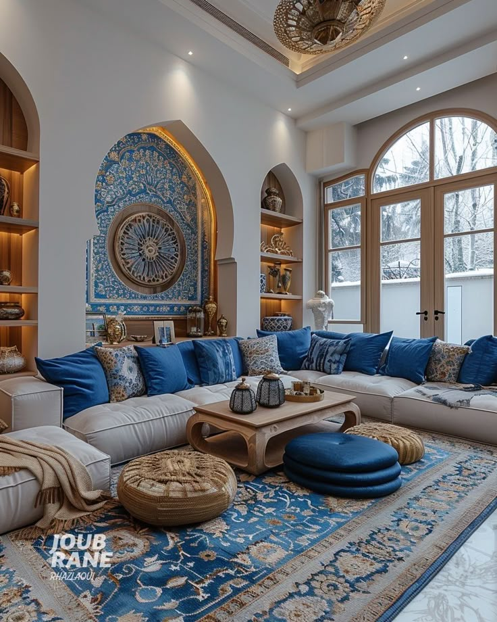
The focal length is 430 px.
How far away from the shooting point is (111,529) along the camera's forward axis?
205 cm

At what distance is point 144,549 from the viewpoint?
1879mm

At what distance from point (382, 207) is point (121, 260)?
3.31 metres

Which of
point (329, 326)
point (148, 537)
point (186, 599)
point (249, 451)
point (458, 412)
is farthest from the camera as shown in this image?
point (329, 326)

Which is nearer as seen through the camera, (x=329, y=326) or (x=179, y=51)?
(x=179, y=51)

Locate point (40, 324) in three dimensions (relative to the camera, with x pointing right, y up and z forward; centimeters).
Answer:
(-161, -10, 335)

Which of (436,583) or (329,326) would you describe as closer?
(436,583)

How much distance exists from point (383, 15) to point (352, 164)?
174cm

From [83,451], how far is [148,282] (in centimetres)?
248

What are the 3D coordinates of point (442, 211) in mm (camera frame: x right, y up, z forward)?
(2223, 1133, 4961)

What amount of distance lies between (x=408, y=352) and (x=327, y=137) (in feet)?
10.2

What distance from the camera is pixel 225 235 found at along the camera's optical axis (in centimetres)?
498

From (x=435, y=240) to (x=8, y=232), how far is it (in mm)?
4374

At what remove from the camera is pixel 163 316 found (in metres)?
4.67

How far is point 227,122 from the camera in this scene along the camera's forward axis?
4863mm

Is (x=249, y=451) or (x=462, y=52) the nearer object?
(x=249, y=451)

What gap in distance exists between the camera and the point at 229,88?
486 centimetres

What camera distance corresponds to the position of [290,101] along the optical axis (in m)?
5.23

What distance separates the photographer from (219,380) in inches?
158

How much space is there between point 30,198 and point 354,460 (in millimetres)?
3092

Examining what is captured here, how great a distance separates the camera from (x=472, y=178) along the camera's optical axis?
4711 millimetres

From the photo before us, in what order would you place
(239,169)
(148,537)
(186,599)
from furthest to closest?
1. (239,169)
2. (148,537)
3. (186,599)

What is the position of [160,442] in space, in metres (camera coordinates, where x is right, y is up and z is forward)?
(-0.62, -0.92, 3.05)
